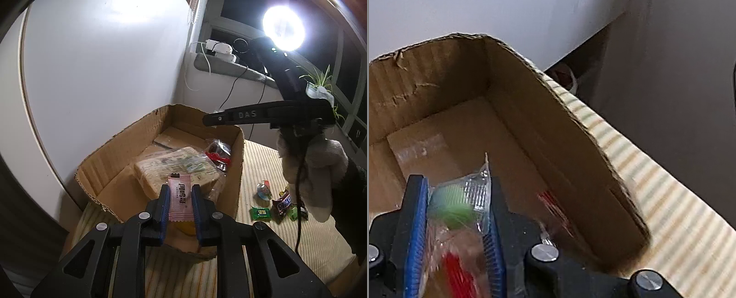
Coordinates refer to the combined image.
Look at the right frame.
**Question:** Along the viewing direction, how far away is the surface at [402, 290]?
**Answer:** Roughly 6.8 cm

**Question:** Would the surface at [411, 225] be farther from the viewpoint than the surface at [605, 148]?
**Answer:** No

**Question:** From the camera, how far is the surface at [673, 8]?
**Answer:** Roughly 45.0 cm

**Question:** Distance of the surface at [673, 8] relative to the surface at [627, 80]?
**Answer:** Roughly 18.4 cm

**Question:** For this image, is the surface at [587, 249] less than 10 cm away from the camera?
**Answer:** No

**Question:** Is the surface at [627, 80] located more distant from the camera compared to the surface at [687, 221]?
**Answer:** Yes

